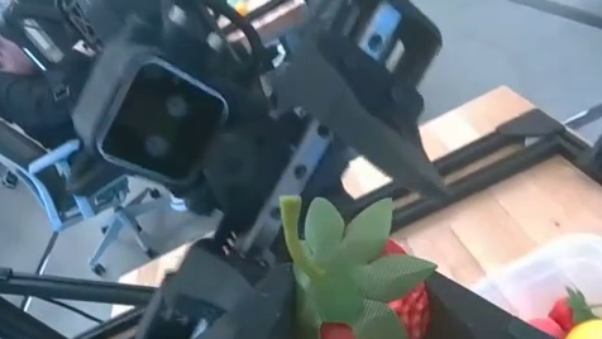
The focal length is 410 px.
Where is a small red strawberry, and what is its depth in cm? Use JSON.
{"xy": [362, 297], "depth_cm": 8.9}
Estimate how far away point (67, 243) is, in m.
2.613
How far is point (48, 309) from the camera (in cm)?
55.9
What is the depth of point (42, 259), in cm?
253.3
